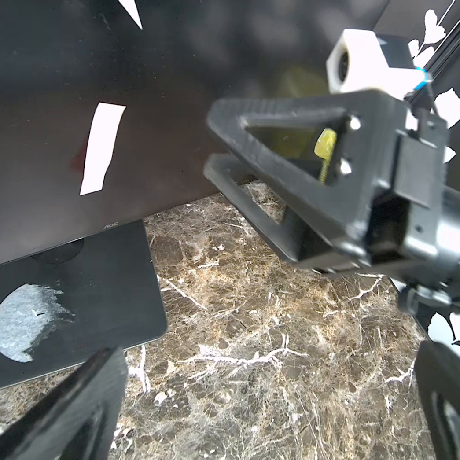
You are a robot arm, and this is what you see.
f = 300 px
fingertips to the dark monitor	193 millimetres
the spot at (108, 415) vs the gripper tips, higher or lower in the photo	lower
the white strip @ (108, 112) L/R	left
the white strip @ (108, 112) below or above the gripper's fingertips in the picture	above
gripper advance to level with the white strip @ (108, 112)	156 millimetres
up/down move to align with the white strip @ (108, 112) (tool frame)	up by 39 millimetres
